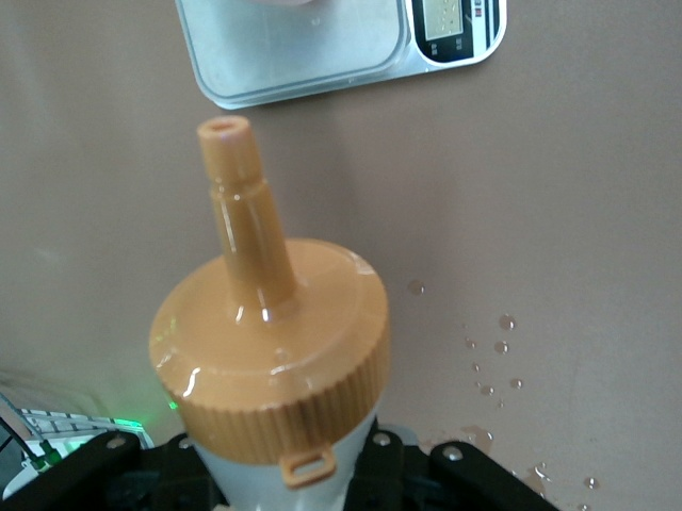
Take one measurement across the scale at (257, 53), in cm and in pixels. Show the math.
Physical size ≈ 19.3 cm
Edge pixels: (190, 54), (489, 54)
Size in pixels = 489 − 190 = 299 px
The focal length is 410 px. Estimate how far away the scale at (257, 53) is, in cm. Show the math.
Depth = focal length × physical size ÷ size in pixels = 410 × 19.3 ÷ 299 = 26.5 cm
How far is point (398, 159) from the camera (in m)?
0.30
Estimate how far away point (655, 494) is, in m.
0.34
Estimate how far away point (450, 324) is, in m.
0.34
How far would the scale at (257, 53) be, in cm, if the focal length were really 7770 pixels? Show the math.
Depth = focal length × physical size ÷ size in pixels = 7770 × 19.3 ÷ 299 = 501.5 cm
